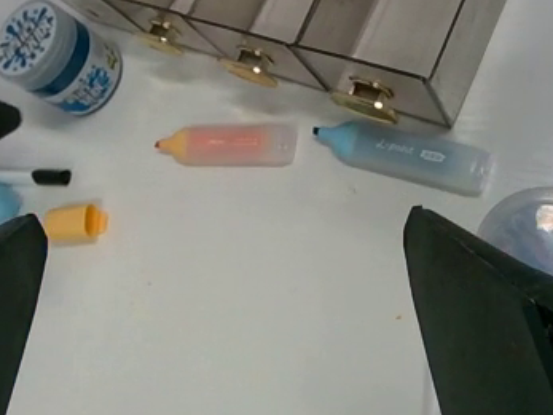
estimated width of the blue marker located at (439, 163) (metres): 0.024
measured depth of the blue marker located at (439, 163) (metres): 0.331
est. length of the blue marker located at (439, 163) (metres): 0.102
